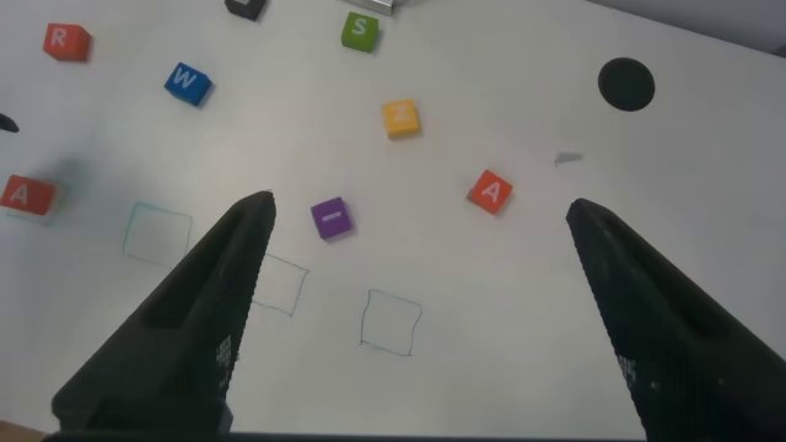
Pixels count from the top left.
Please check if the purple block @ <332, 214>'s width goes beyond 1 centimetre. Write 1 for yes and 0 for no.
1

What's the grasp width for the yellow block @ <399, 112>, in centimeters? Tell me briefly.
The yellow block @ <399, 112>: about 3.1 centimetres.

How far away does the purple block @ <332, 214> sit from the point where this was shot, in centimeters? Tell me briefly.
About 35.8 centimetres.

